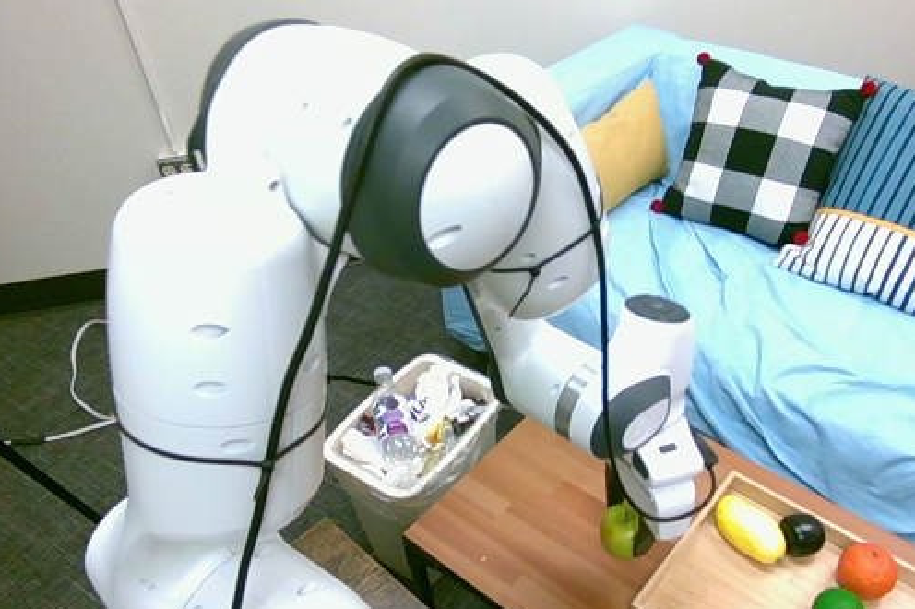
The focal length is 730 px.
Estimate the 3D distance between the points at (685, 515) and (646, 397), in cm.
18.2
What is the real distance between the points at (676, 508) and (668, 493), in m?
0.021
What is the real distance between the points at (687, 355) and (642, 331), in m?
0.063
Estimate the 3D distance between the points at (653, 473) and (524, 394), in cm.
16.6
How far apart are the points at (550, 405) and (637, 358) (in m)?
0.097
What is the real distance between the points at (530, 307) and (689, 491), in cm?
35.4
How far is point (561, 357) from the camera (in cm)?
73.9
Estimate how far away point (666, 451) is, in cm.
79.7
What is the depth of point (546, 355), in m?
0.745
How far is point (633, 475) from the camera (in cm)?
86.5
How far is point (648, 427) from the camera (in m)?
0.723
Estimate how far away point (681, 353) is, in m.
0.745
